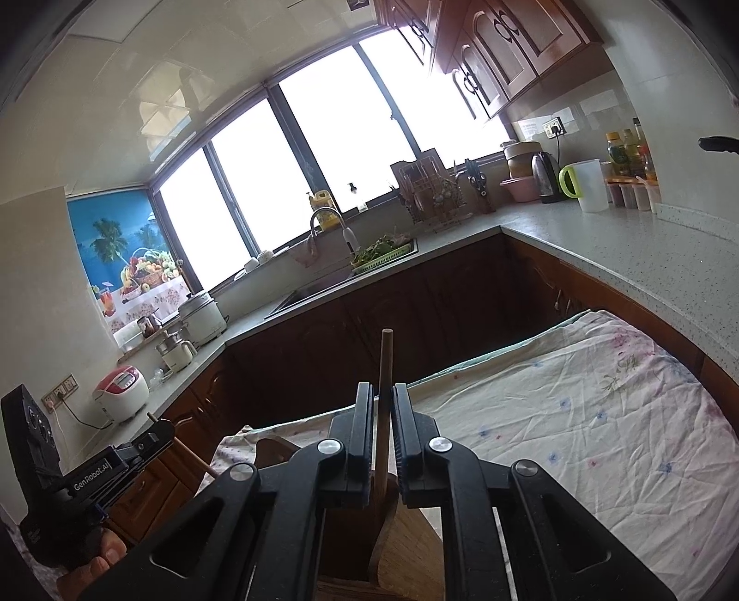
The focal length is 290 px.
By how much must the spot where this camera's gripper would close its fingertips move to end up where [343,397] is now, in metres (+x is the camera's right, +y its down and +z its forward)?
(-0.165, 0.372, 1.284)

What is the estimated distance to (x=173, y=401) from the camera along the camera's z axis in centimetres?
94.2

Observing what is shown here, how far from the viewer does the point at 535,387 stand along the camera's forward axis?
12.76 inches

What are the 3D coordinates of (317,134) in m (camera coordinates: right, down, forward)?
(-0.388, -1.215, 1.583)

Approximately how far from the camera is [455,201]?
51.84 inches

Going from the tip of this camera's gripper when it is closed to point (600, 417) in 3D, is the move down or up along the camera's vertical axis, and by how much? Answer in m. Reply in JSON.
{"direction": "down", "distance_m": 0.074}

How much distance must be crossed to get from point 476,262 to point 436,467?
3.574 feet

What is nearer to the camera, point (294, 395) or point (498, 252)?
point (498, 252)

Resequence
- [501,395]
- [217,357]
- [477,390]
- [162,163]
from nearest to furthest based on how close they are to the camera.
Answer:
[501,395] → [477,390] → [217,357] → [162,163]

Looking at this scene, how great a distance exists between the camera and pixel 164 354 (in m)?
1.21

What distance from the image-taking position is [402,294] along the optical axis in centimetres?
115.2

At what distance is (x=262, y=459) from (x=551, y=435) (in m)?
0.28

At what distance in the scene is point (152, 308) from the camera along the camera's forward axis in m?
1.58

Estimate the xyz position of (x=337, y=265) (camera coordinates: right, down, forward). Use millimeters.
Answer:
(-226, -307, 1669)

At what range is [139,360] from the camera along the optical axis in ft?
4.11

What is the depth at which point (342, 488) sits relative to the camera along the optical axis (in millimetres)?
65

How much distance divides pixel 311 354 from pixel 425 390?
3.245ft

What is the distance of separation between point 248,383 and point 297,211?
45.76 inches

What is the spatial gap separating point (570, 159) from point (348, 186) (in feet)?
4.09

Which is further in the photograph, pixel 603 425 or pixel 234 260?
pixel 234 260

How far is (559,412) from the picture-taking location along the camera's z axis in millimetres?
270

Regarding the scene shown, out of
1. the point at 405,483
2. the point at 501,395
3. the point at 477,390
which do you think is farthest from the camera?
the point at 477,390

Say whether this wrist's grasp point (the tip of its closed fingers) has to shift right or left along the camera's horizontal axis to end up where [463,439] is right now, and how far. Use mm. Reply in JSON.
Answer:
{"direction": "right", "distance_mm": 106}

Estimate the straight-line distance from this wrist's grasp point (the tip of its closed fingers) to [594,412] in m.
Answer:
0.28

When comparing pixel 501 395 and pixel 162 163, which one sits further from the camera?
pixel 162 163

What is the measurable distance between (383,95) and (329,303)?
1.41 m

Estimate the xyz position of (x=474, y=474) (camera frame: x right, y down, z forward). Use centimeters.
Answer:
(2.6, 4.1, 6.3)
